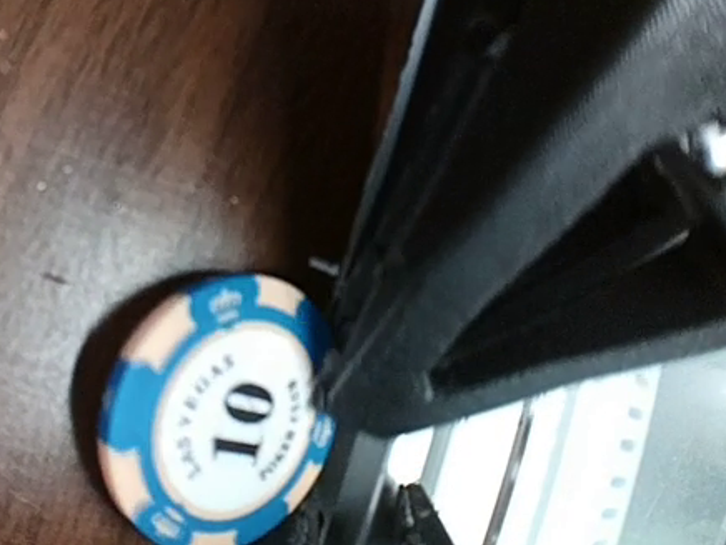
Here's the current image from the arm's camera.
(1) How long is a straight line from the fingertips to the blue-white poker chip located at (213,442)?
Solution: Right now, the blue-white poker chip located at (213,442) is 0.039m from the gripper tips.
